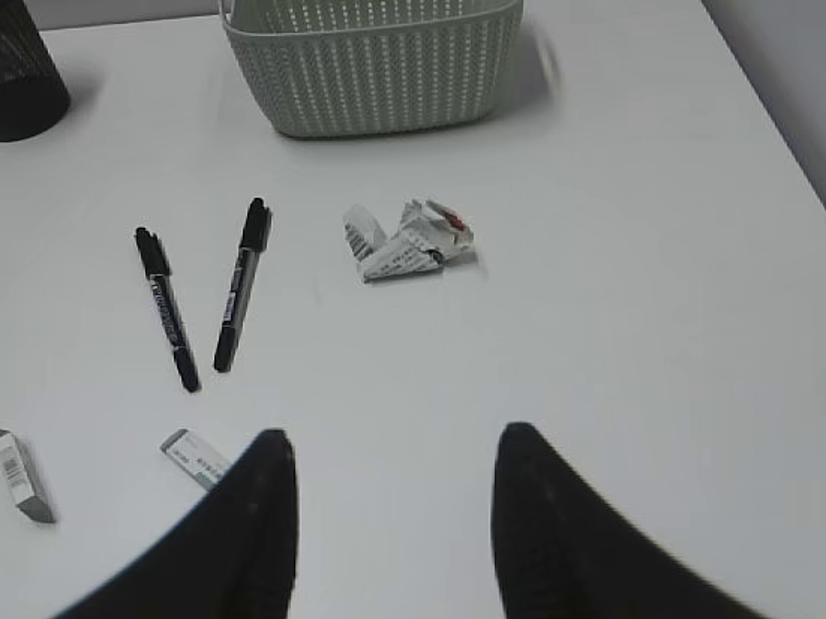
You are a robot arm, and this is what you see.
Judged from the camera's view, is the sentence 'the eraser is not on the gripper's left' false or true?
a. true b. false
b
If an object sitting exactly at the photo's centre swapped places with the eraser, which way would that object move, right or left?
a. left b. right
a
